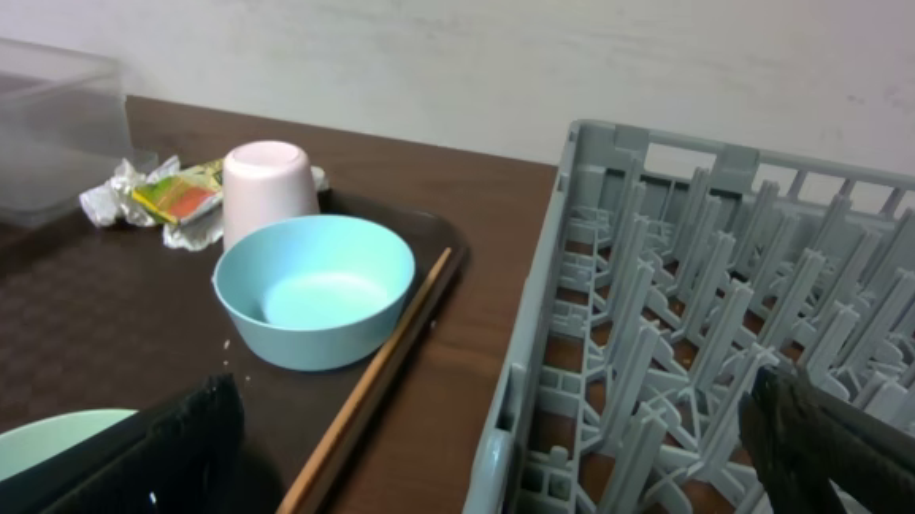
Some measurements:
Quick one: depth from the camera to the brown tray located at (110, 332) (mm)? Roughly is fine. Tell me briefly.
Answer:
I'd estimate 312 millimetres.
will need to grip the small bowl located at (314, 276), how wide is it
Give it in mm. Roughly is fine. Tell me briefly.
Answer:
I'd say 113 millimetres.
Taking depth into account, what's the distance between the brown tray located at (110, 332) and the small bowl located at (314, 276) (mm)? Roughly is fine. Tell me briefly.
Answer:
~125 millimetres
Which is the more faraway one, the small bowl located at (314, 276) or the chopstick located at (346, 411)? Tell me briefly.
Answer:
It's the small bowl.
